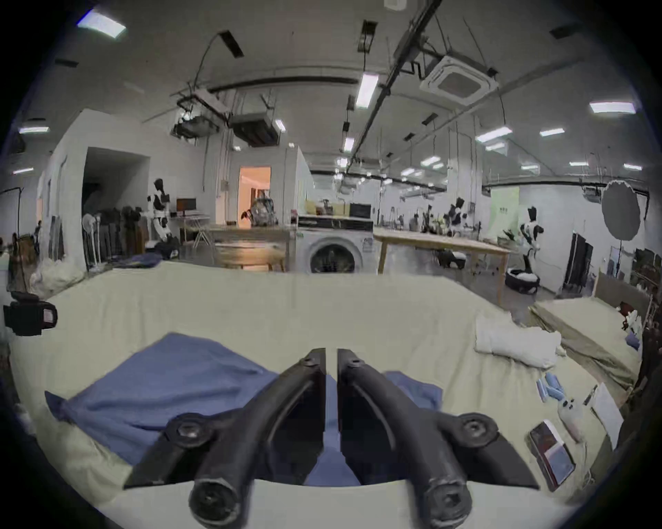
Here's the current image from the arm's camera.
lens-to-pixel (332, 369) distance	32 cm
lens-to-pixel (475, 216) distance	529 cm
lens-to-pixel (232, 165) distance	559 cm
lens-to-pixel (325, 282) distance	84 cm
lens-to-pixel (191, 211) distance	457 cm
